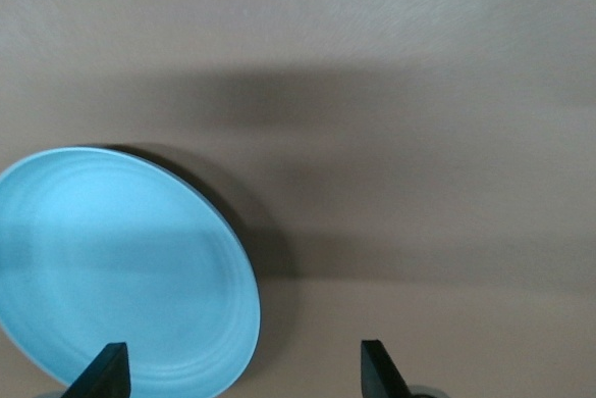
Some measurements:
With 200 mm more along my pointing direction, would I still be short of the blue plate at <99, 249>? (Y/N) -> N
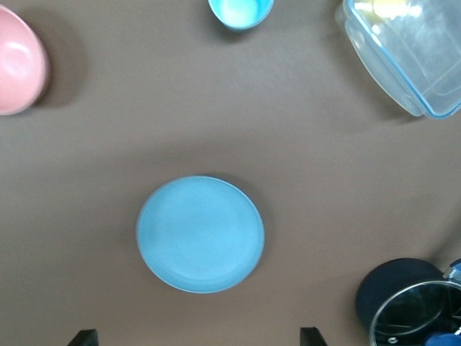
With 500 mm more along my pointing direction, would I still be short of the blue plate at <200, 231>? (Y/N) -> N
